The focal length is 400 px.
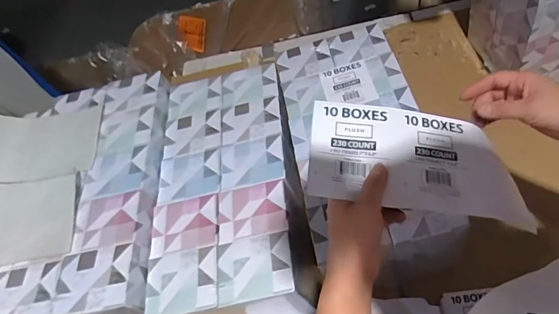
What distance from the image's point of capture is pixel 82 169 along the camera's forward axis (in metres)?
0.681

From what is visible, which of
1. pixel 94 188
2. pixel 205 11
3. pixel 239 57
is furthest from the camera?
pixel 205 11

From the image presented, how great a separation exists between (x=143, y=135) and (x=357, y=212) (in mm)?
451

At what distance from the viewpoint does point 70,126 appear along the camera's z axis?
2.443 ft

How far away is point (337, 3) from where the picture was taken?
83.68 inches

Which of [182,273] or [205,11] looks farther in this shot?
[205,11]

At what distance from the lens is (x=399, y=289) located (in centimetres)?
63.7

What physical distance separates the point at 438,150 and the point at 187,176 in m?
0.407

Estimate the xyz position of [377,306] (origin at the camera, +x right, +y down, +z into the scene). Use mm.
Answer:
(145, 218, 583)

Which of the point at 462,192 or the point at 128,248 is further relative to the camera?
the point at 128,248

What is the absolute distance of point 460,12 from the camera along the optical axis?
93.8cm

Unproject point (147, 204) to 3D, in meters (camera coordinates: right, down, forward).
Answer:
(-0.196, 0.071, 0.635)

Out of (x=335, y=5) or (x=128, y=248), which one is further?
(x=335, y=5)

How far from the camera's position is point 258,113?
0.685 metres

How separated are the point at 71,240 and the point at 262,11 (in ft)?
3.501

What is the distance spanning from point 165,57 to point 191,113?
0.848m

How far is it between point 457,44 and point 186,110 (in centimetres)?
63.1

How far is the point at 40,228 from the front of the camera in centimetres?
63.7

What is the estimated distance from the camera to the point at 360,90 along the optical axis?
0.639 m

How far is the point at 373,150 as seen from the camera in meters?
0.399

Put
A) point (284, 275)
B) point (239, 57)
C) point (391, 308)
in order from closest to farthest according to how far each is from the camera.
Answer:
point (284, 275), point (391, 308), point (239, 57)

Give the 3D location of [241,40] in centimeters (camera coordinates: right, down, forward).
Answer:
(-14.6, -46.0, 157.2)

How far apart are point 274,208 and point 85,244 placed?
267 mm
